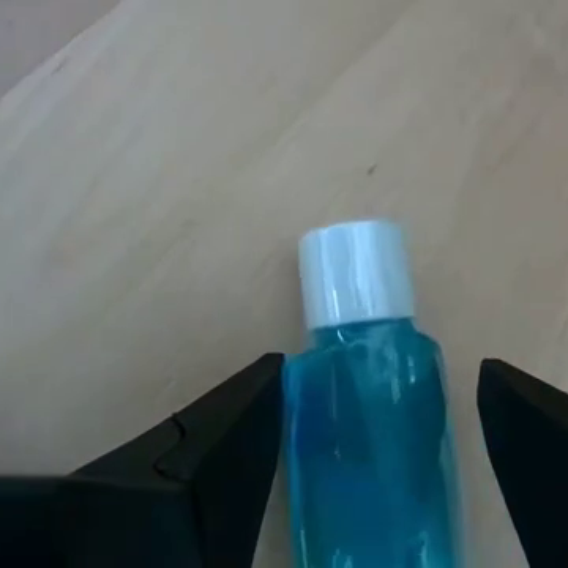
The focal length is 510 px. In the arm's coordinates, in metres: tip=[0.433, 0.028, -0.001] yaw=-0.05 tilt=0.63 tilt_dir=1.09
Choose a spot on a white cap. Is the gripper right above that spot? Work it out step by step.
White cap: pixel (354, 272)
Where the gripper would land: (380, 378)
Offset right in the picture ~ -0.010 m
Offset up in the picture ~ 0.020 m
Picture right, in the arm's axes = (cos(yaw), sin(yaw)) = (cos(-0.05), sin(-0.05)) = (0.999, -0.050)
Picture up, in the arm's axes = (-sin(yaw), cos(yaw)) = (0.050, 0.999)
Move = offset right * picture right + offset up * picture up = -0.010 * (0.999, -0.050) + 0.020 * (0.050, 0.999) = (-0.009, 0.020) m
Target = tip + move = (0.433, 0.028) + (-0.009, 0.020) = (0.424, 0.048) m
Distance to move = sqrt((-0.009)**2 + 0.020**2) = 0.022 m
Lined up (within 0.02 m)? 0.022 >= 0.02, so no
